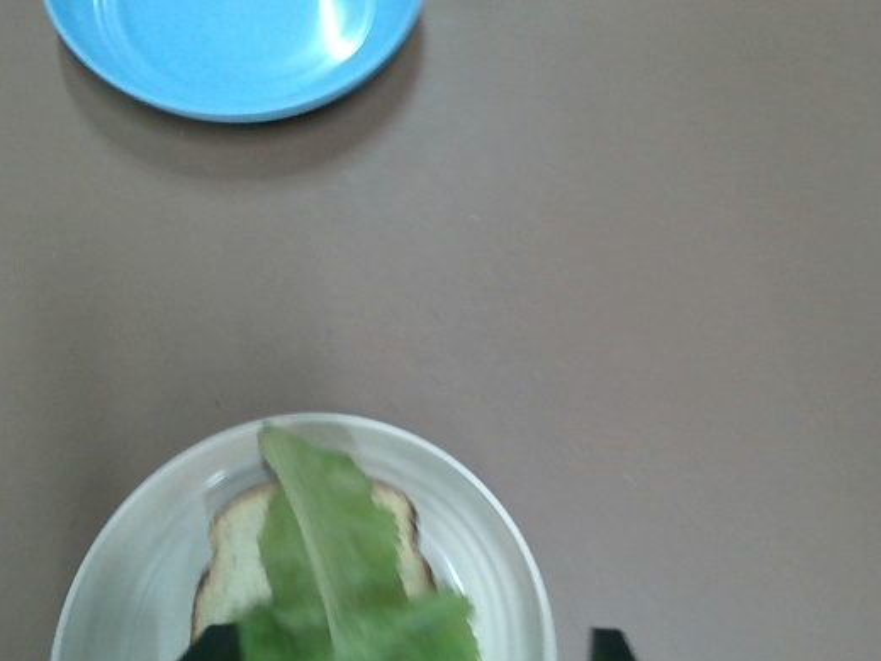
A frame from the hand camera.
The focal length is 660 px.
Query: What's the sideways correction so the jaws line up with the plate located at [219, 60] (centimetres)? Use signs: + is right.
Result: -12
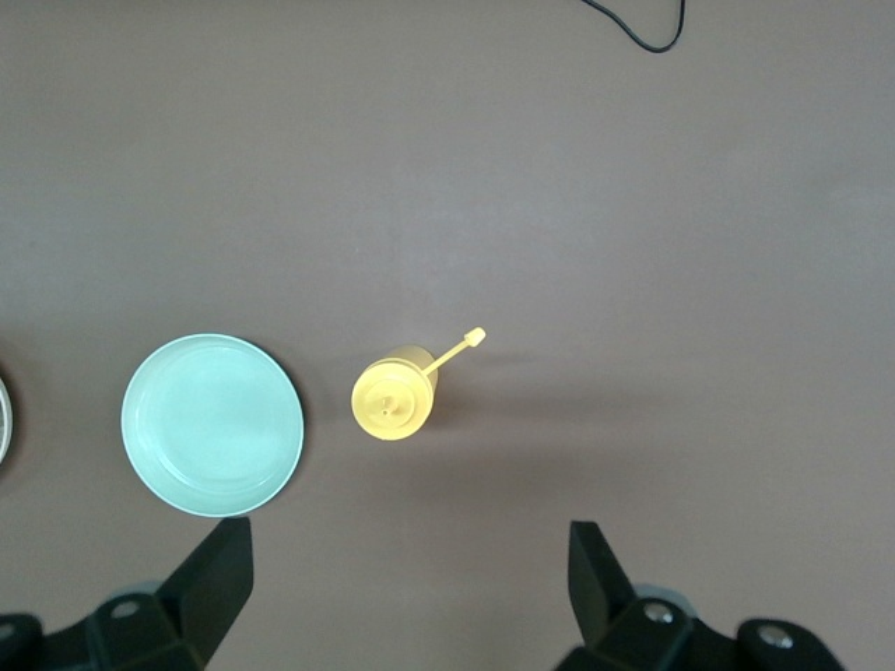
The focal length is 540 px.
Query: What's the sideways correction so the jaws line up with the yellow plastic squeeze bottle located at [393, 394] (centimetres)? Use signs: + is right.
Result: -3
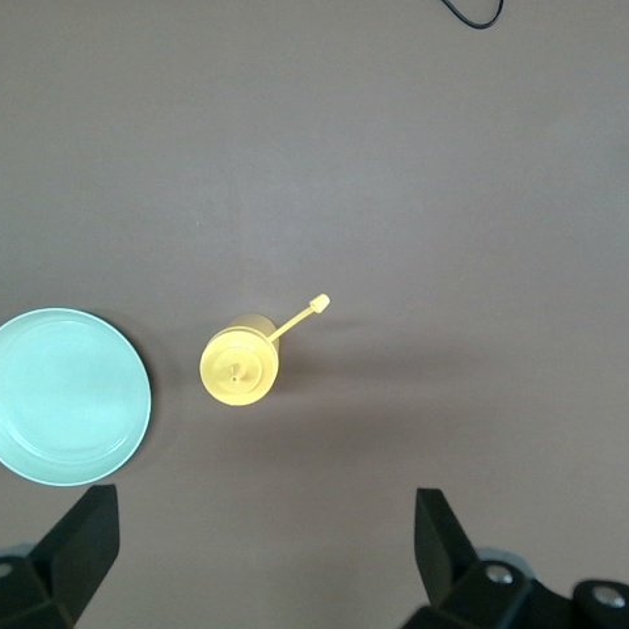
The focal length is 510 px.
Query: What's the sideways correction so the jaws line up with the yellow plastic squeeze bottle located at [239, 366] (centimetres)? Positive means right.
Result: -4
